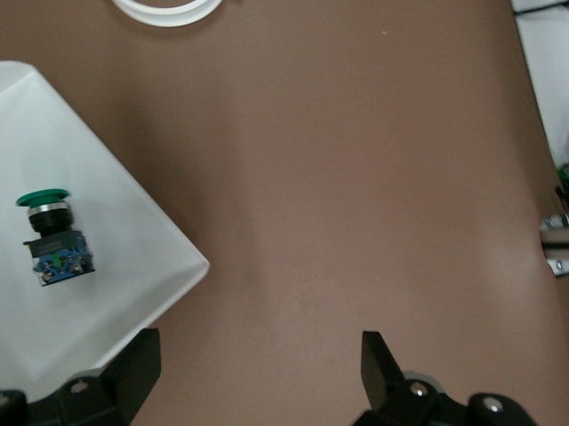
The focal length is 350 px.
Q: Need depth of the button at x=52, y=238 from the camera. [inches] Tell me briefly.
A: The depth is 11.6 inches.
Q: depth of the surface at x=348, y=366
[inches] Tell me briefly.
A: The surface at x=348, y=366 sits about 15.8 inches away.
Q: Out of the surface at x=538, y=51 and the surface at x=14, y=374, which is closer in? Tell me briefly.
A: The surface at x=14, y=374 is the nearer one.
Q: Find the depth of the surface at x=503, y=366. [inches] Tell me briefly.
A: Around 16.6 inches.
